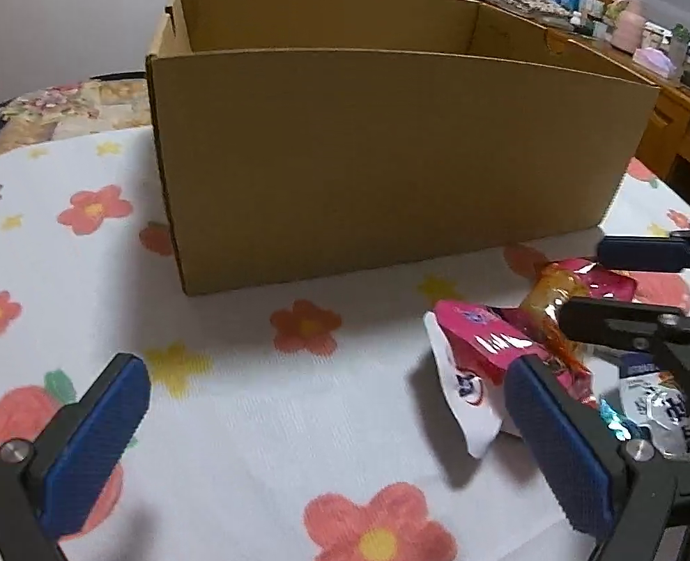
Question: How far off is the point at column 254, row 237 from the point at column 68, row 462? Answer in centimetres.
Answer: about 14.1 cm

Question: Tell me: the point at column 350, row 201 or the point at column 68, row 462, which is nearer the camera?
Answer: the point at column 68, row 462

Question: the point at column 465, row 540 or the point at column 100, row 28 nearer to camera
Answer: the point at column 465, row 540

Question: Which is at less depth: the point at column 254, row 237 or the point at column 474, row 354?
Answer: the point at column 474, row 354

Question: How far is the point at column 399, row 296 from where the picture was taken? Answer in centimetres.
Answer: about 22.5 cm

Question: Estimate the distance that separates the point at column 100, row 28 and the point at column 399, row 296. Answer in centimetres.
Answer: about 205.0 cm

